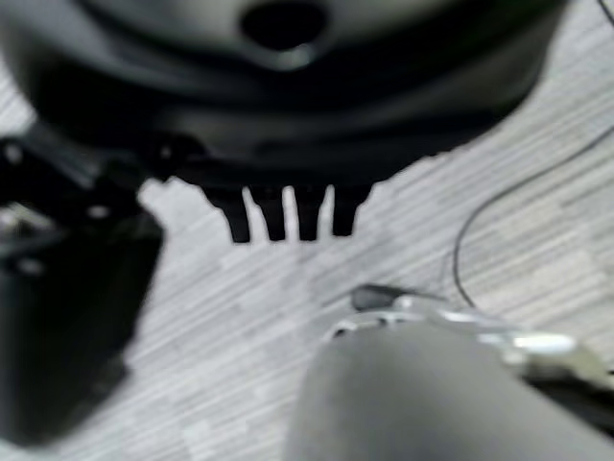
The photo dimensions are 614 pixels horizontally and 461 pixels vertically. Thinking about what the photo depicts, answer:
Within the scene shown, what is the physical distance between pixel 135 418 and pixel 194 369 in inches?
10.71

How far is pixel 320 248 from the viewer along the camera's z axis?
0.637 meters

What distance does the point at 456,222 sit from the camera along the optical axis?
1.859ft

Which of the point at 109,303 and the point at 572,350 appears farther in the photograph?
the point at 572,350

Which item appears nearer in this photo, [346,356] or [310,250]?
[346,356]

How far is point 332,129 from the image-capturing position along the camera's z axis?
54 millimetres

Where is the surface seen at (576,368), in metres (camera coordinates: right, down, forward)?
(0.107, 0.050, 0.113)

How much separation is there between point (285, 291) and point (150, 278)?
1.886 feet

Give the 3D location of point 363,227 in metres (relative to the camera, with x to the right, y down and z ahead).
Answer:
(0.121, -0.028, 0.608)

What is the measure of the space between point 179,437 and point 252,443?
0.225 metres

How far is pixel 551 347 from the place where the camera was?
12.5 cm

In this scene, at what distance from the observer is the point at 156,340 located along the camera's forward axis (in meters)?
0.787

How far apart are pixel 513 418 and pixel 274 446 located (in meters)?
0.787

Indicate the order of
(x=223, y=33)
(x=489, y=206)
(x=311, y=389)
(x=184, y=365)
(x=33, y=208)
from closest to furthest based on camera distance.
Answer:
1. (x=223, y=33)
2. (x=33, y=208)
3. (x=311, y=389)
4. (x=489, y=206)
5. (x=184, y=365)

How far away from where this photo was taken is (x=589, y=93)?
505 millimetres

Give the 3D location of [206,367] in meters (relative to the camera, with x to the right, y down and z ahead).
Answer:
(-0.255, 0.326, 0.745)

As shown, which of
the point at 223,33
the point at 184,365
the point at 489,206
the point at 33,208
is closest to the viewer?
the point at 223,33

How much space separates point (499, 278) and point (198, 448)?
0.844 m

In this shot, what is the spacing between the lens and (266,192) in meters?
0.119

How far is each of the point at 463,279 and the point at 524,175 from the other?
220mm

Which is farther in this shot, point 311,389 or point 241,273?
point 241,273

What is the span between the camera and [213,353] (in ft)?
2.415

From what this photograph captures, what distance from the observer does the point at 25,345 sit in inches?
2.86
